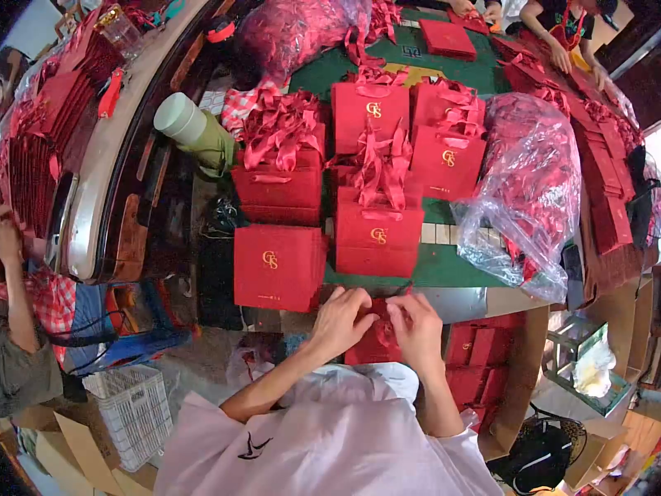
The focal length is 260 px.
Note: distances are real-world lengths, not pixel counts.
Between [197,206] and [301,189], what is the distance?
29.3 centimetres

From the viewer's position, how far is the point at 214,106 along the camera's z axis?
52.7cm

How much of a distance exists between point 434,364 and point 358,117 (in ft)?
1.45

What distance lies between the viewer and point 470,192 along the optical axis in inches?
17.90

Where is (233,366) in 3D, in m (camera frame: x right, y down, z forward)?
(-0.297, 0.361, 0.676)

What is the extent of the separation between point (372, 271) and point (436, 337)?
166 millimetres

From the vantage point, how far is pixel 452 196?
0.47 meters

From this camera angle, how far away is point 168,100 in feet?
0.95

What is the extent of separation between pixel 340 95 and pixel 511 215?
1.243 ft

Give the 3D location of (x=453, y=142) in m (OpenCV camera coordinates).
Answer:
(0.226, -0.195, 0.402)

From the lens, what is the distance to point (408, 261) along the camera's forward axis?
0.43 meters

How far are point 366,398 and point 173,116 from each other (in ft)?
1.95

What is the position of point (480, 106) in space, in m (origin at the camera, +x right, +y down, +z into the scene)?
(0.286, -0.272, 0.371)

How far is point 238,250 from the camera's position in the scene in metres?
0.43

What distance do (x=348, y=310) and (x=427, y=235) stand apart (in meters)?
0.22

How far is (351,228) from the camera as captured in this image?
41.6 centimetres

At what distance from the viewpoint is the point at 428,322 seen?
332mm

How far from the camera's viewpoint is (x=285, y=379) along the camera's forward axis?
0.35 meters
